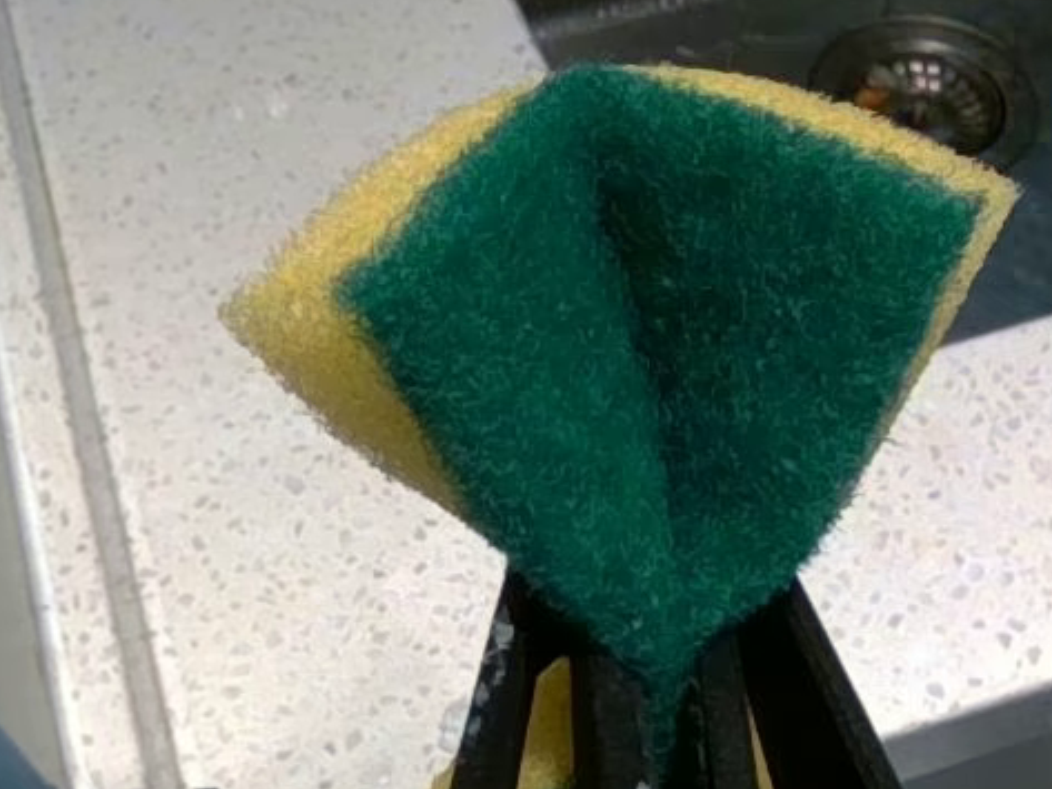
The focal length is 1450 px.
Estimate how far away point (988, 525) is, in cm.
36.3
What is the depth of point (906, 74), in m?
0.76
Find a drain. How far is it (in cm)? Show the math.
Position in the image: (906, 67)
Edge pixels: (839, 36), (1034, 118)
Span in pixels = sqrt((1034 - 839)**2 + (118 - 36)**2) = 212 px
Physical span ~ 11.1 cm
Depth = focal length * physical span / span in pixels = 1450 * 11.1 / 212 = 75.9 cm
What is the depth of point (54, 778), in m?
0.28
